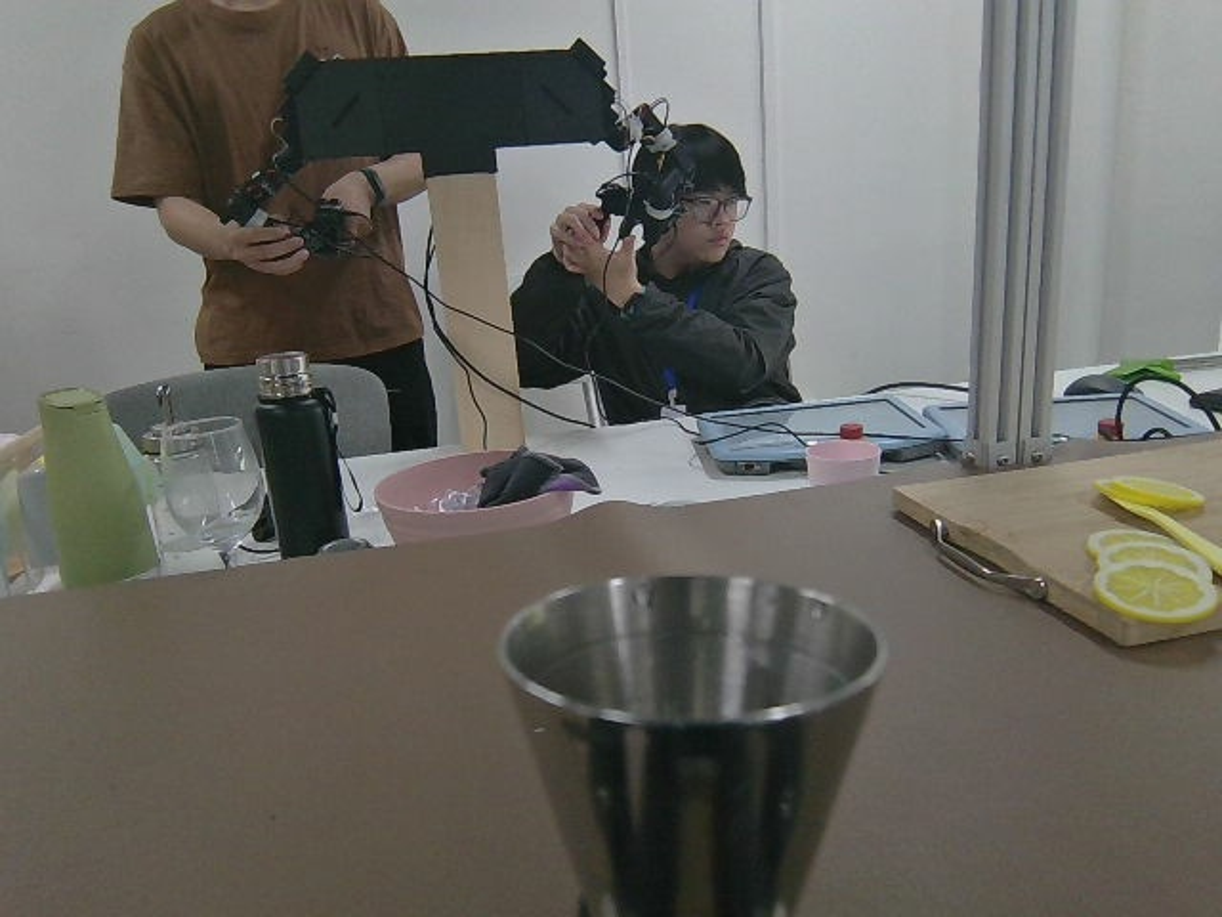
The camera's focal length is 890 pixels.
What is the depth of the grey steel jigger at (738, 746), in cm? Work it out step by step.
Actual span ≈ 8.3 cm
Opposite edges: (531, 746), (852, 746)
Span in pixels = 852 - 531 = 321 px
Depth = focal length × actual span / span in pixels = 890 × 8.3 / 321 = 23.0 cm
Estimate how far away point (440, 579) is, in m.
0.618
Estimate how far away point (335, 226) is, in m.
1.384
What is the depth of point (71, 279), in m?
2.306
